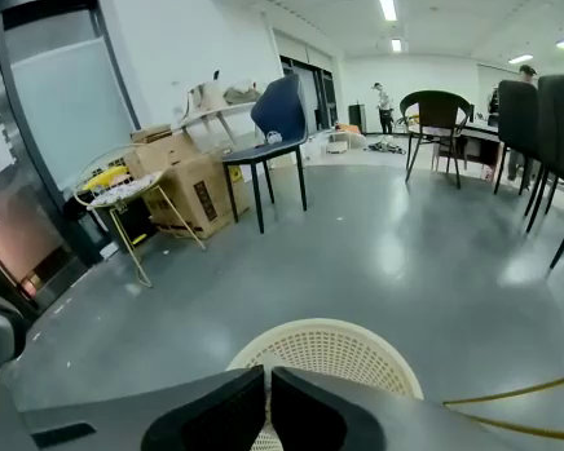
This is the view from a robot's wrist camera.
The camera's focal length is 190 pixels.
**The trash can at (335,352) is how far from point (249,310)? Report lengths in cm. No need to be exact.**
49

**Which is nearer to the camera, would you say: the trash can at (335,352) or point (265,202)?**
trash can at (335,352)

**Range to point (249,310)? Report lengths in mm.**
680

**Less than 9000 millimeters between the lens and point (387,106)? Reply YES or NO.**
YES.

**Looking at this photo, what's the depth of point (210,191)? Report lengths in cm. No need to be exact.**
125

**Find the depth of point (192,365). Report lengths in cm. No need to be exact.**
50

